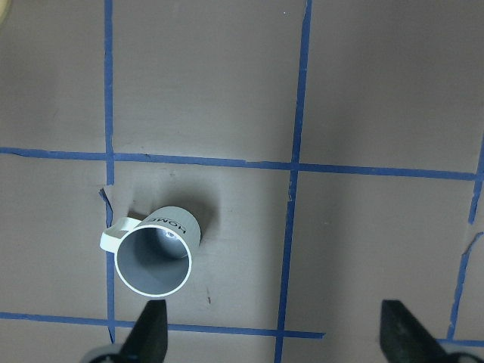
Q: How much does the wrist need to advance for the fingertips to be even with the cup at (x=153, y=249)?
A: 30.1 centimetres.
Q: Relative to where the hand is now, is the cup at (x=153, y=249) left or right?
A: Left.
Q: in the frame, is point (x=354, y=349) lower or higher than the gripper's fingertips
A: Lower.
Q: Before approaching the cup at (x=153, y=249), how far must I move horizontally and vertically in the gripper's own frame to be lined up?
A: 13.5 centimetres left / 6.6 centimetres down.
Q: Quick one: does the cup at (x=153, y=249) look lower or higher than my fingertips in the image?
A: Higher.
